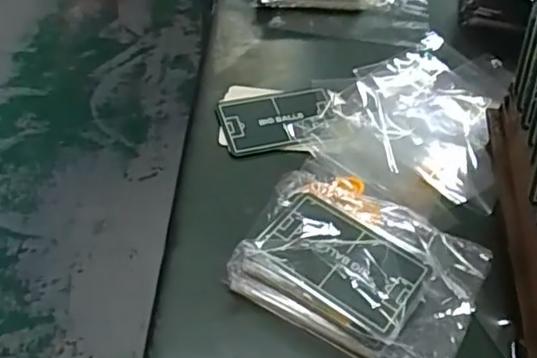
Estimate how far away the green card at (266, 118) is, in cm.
41.7
